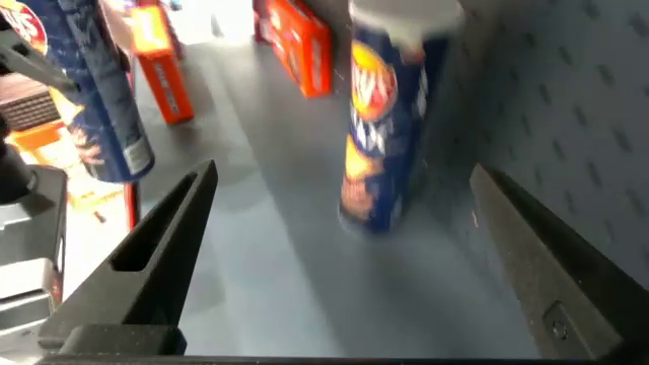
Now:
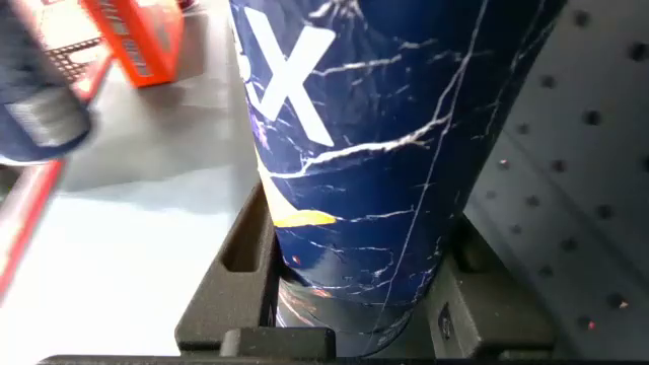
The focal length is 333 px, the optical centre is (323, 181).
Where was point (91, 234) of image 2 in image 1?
hidden
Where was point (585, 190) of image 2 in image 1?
[446, 151]
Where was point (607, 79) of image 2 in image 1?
[445, 106]
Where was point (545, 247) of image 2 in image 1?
[437, 183]
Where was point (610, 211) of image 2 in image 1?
[455, 158]
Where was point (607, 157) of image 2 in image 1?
[450, 136]
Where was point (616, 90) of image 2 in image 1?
[448, 110]
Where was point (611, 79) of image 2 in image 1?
[446, 106]
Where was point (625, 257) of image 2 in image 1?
[462, 175]
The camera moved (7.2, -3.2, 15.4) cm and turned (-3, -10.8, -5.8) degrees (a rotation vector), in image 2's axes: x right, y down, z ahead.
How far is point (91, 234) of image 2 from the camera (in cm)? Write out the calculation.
In image 1: hidden, so can't triangulate
Depth by eye ≈ 22.5 cm
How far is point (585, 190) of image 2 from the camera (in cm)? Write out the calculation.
In image 1: (446, 151)
Lens distortion: small
With the camera's turn undone = (446, 151) rotated by (3, 10.8, 5.8) degrees = (528, 147)
Disparity in x = 528 − 585 = -57 px
Pixels from centre = 528 − 323 = 205 px
Depth = (focal length × move right − pixels from centre × move ahead) / disparity = (333 × 7.2 − 205 × 15.4) / (-57) = (2397.6 − 3157) / (-57) = -759.4 / (-57) = 13.3 cm
